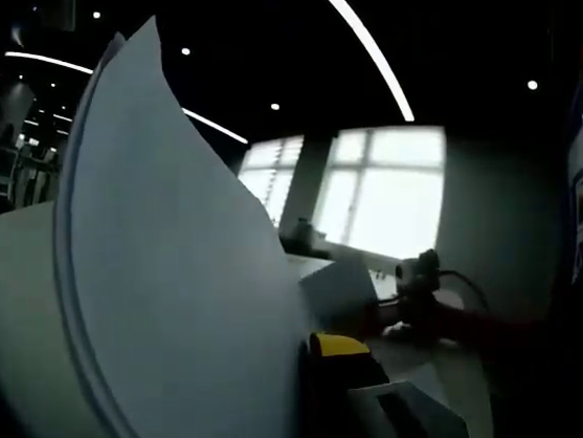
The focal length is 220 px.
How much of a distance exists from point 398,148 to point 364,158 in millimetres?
520

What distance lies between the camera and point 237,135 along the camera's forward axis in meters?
4.500

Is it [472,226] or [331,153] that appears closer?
[472,226]

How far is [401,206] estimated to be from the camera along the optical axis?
245.4 cm

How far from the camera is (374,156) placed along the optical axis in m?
2.878

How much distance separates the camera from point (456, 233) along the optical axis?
1912 millimetres

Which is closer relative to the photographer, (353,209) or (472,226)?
(472,226)

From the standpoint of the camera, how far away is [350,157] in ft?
10.323

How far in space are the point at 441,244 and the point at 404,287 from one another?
7.317 ft

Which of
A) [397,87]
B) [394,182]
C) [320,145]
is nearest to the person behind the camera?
[397,87]

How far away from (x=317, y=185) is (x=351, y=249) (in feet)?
3.812

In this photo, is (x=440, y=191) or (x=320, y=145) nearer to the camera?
(x=440, y=191)

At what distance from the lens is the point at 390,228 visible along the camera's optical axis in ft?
8.130

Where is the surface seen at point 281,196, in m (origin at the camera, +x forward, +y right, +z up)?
(3.860, -0.182, 0.394)

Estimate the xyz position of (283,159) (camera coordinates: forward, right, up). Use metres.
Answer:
(4.119, -0.160, 1.128)

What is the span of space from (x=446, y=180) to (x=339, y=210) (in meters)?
1.510

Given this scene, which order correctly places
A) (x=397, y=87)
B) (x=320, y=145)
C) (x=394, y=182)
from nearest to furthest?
(x=397, y=87), (x=394, y=182), (x=320, y=145)

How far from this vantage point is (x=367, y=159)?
292.9cm

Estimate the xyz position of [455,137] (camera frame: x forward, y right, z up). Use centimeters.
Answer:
(211.3, 208.7, 107.5)

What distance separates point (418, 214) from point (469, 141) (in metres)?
1.224

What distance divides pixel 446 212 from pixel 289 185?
254.5 cm

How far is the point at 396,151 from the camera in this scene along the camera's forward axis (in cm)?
266.7

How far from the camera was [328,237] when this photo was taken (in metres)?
3.041
